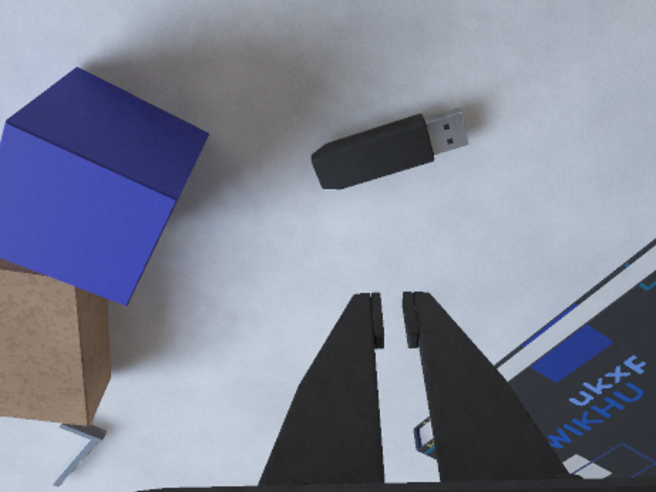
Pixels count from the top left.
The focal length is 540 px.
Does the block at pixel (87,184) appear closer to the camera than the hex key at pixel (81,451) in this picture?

yes

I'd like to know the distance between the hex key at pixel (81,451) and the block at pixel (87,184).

7.4 inches

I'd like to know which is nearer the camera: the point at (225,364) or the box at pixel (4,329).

the box at pixel (4,329)

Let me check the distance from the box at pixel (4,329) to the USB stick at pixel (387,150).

5.9 inches

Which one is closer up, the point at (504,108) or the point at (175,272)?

the point at (504,108)

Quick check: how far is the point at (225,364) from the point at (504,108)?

6.3 inches

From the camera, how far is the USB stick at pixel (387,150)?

6.9 inches

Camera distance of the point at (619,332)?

8.4 inches

